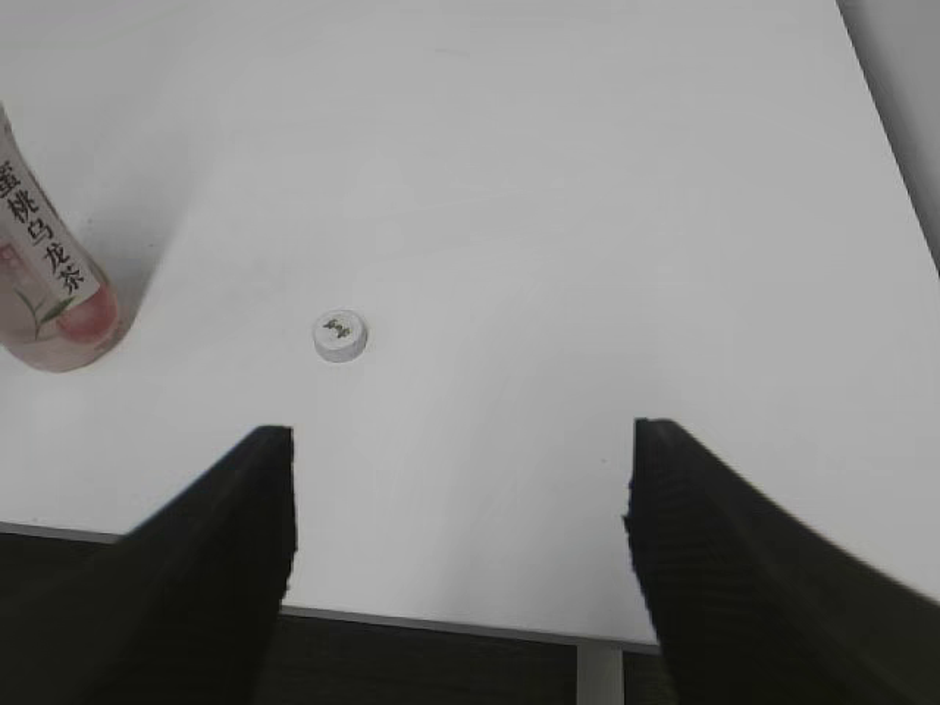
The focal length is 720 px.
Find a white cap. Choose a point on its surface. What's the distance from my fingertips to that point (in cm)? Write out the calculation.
Where the fingertips would meet: at (466, 476), depth ~ 12.1 cm
White cap: at (341, 334), depth ~ 41.2 cm
Ahead = object depth - fingertip depth = 41.2 - 12.1 = 29.1 cm
Right of the fingertips ~ -7.4 cm
Down from the fingertips ~ -2.1 cm
Straight-line distance = sqrt(ahead**2 + right**2 + down**2) = sqrt(29.1**2 + (-7.4)**2 + (-2.1)**2) = 30.1 cm
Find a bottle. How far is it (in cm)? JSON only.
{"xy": [60, 315], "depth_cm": 37.6}
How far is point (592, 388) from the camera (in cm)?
41.0
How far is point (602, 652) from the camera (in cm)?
35.3
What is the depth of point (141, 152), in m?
0.527
